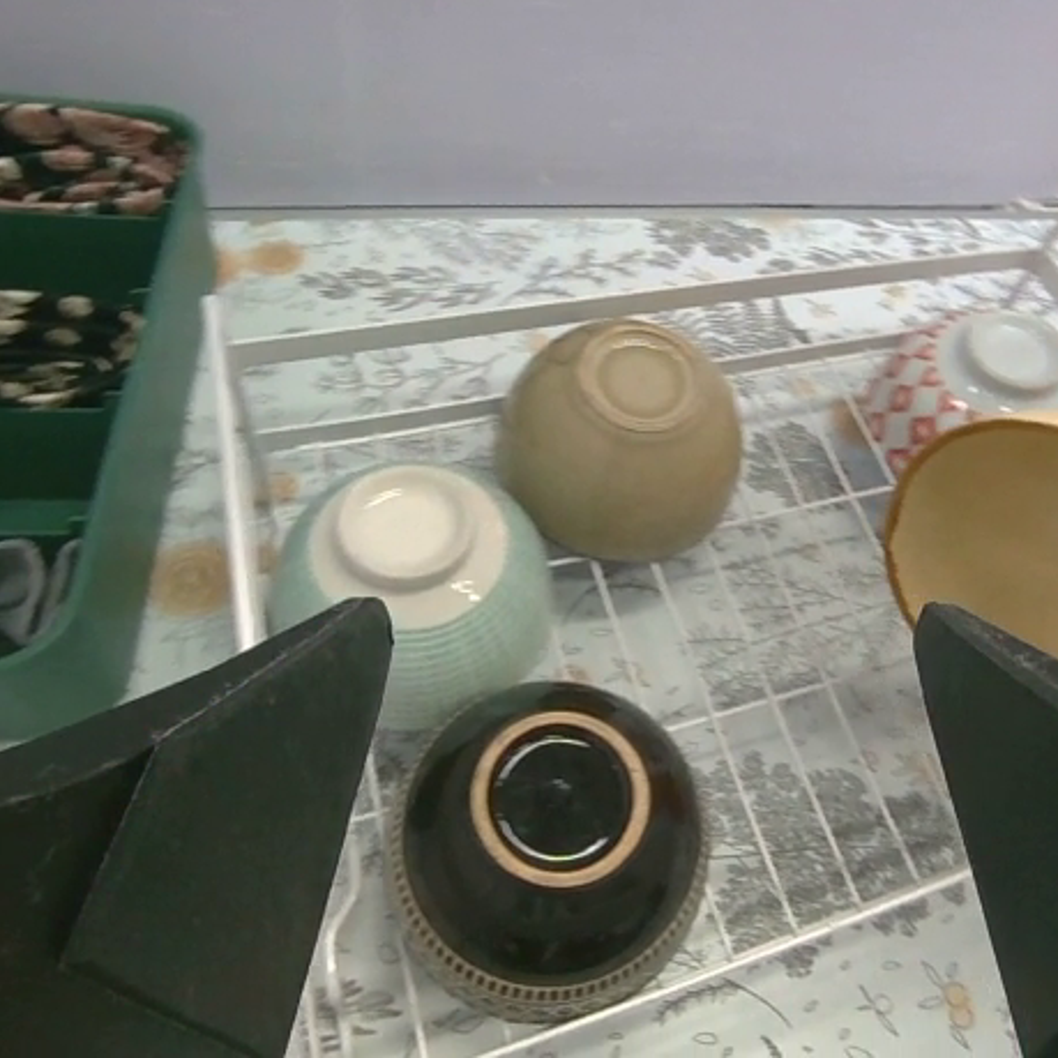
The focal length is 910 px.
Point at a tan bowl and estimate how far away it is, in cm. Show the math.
Pixel: (618, 429)
Edge pixels: (537, 357), (709, 530)
Span in the image = sqrt((709 - 537)^2 + (530 - 357)^2) = 244 px
Actual span: about 10.2 cm
Depth = focal length * actual span / span in the image = 910 * 10.2 / 244 = 38.0 cm
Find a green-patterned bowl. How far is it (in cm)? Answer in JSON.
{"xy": [418, 538], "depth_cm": 31.7}
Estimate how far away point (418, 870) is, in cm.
27.2
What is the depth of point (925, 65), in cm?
58.7
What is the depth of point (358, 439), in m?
0.46
